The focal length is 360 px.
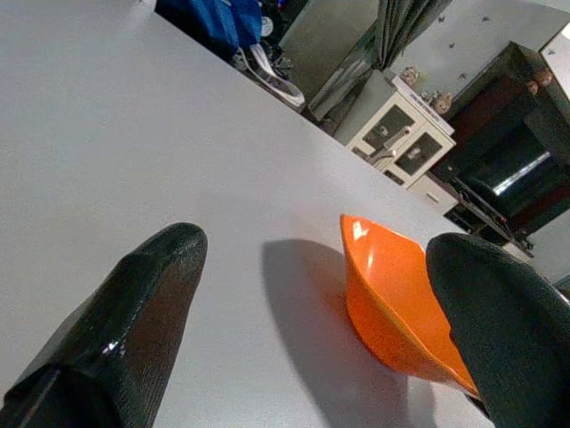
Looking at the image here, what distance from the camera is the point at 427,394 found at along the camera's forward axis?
30.1 cm

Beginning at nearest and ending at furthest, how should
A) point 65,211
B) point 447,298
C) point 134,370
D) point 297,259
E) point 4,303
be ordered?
1. point 134,370
2. point 447,298
3. point 4,303
4. point 65,211
5. point 297,259

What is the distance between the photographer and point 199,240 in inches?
3.73

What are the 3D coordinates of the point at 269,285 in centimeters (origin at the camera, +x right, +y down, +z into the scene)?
(-1.4, 5.2, 26.6)

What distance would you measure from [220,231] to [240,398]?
124 mm

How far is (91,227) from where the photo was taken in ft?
0.65

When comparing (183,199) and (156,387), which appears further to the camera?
(183,199)

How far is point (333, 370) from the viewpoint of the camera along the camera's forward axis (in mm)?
246

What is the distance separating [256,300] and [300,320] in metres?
0.04

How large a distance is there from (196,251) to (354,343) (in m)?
0.22

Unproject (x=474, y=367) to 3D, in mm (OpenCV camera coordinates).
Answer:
(42, 34, 81)

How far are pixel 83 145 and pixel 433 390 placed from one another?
0.34m

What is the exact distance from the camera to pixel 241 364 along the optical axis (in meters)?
0.20

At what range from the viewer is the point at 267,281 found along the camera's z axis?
0.27 m

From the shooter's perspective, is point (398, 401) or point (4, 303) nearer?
point (4, 303)

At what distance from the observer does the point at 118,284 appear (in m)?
0.07

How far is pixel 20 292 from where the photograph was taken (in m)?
0.15

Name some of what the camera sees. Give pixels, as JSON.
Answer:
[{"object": "bowl", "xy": [392, 294]}]
